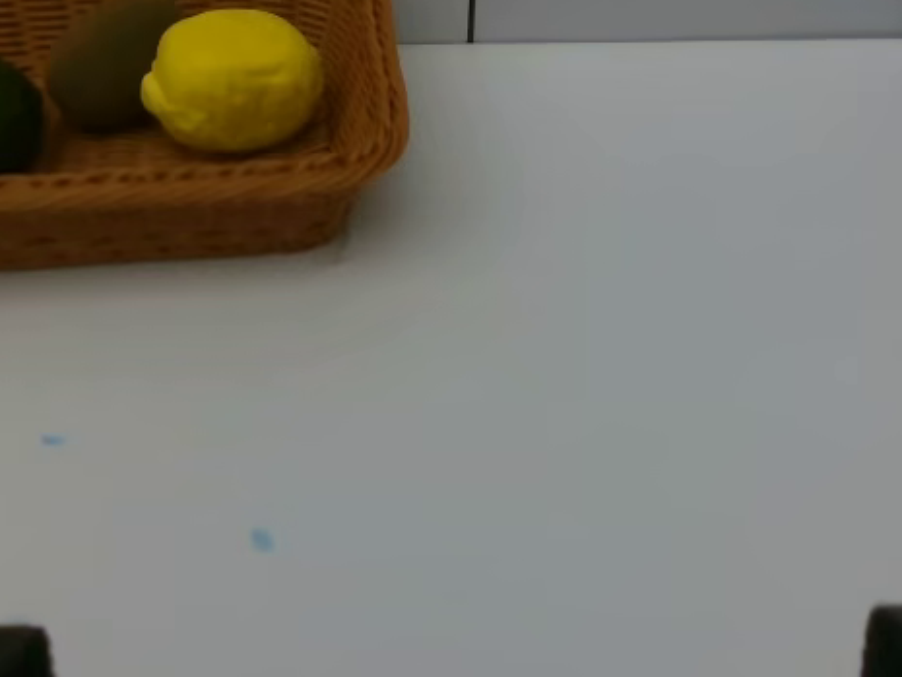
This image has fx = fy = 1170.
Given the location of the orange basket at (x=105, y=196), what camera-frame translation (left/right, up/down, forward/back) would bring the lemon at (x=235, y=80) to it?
Left 1.7 inches, then down 2.5 inches, then back 2.3 inches.

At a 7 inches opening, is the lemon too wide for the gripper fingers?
Nope.

